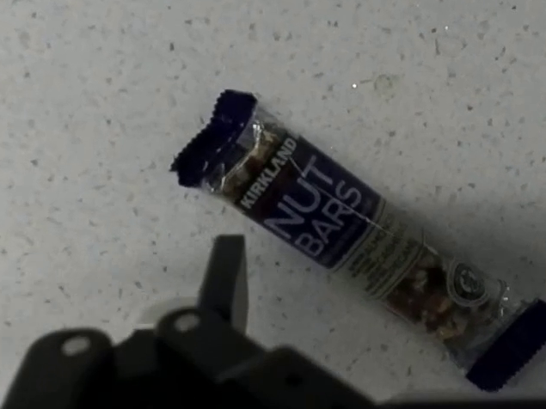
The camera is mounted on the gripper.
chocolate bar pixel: [364, 237]
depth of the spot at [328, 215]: 23.0 centimetres
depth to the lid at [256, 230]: not visible
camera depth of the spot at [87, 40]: 23.1 centimetres
